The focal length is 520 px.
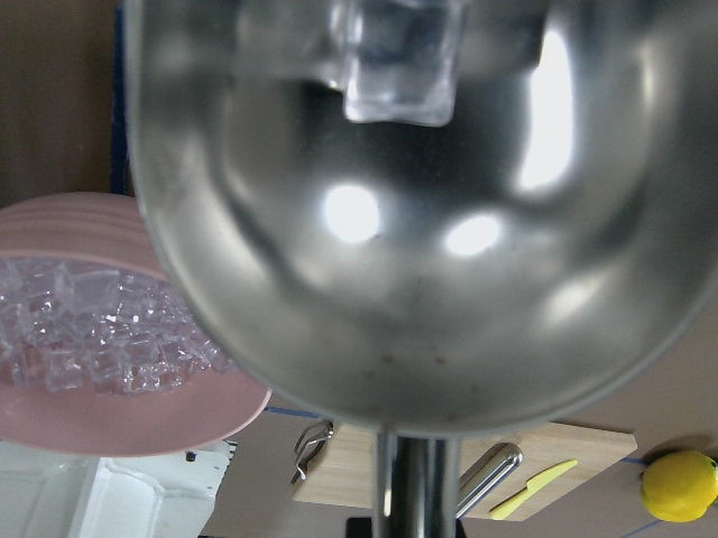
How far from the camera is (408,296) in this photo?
0.102 m

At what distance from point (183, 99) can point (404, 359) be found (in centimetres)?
6.3

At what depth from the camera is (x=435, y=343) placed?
9.8 cm

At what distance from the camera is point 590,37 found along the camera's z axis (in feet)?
0.314

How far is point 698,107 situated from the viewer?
9.2cm

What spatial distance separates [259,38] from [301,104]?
0.014 metres

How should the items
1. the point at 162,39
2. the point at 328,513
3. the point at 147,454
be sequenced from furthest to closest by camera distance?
the point at 328,513 > the point at 147,454 > the point at 162,39

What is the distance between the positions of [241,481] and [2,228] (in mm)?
494

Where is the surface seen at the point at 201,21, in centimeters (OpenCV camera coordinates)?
(-2.7, -4.2, 8.9)

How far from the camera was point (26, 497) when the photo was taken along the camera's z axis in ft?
1.876

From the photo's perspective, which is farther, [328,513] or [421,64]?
[328,513]

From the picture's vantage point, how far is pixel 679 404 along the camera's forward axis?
530mm

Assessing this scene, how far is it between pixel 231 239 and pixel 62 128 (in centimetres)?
23.8

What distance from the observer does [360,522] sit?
12.5 centimetres

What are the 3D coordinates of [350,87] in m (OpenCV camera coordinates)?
(-0.002, -0.034, 0.099)

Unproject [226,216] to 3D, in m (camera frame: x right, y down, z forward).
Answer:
(-0.026, -0.010, 0.101)

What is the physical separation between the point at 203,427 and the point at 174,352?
56mm

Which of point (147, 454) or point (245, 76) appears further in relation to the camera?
point (147, 454)

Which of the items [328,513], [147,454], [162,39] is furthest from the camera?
[328,513]

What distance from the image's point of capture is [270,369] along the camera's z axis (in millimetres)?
98

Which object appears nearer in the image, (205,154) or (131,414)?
(205,154)

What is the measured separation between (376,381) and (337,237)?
3.0 cm

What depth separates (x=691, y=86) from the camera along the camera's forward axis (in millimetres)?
92
